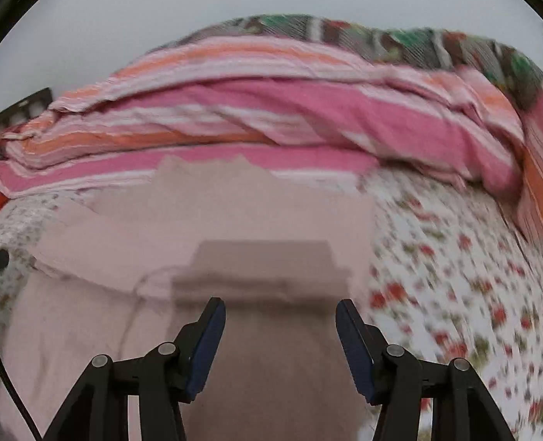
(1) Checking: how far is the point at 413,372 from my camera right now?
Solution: Approx. 5.6 cm.
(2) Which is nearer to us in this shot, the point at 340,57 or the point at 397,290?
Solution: The point at 397,290.
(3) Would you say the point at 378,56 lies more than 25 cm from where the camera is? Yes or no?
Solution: Yes.
